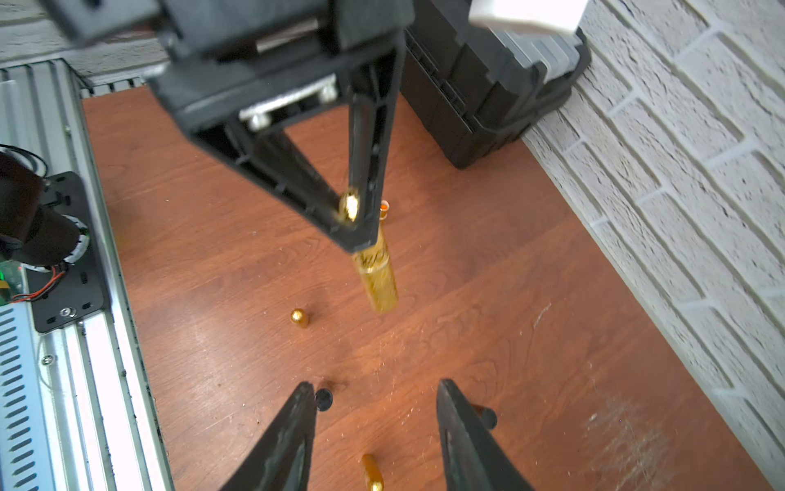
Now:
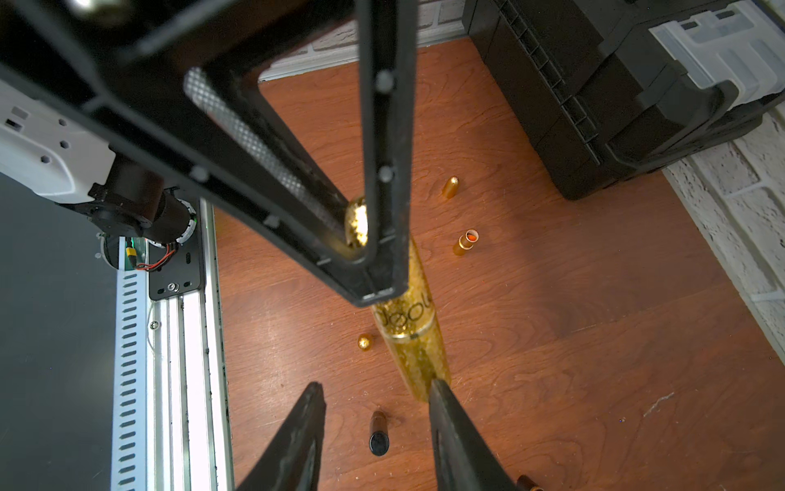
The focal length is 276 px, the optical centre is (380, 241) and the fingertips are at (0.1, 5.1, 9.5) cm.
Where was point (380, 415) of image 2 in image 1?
[325, 385]
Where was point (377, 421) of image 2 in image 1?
[324, 390]
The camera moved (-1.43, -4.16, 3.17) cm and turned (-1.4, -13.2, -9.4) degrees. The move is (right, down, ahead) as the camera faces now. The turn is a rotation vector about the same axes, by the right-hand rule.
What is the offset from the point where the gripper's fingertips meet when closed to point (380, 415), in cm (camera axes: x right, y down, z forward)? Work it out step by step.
In image 1: (325, 385)
Lens distortion: small
Without the rotation = (325, 385) rotated by (1.4, 13.2, 9.4) degrees = (368, 367)
Disparity in y = 367 - 415 = -48 px
Pixels from centre = 367 - 241 = 126 px
Depth = (focal length * move down - pixels from centre * move ahead) / disparity = (276 * (-4.16) - 126 * 3.17) / (-48) = (-1148.16 - 399.42) / (-48) = -1547.58 / (-48) = 32.2 cm
Right of the camera ~ 0.0 cm
Down from the camera ~ 18.9 cm
Offset = (right, down, depth) - fingertips = (0.0, 18.9, 32.2) - (0.1, 5.1, 9.5) = (-0.1, 13.8, 22.7) cm
Is that point where the fingertips would close? no
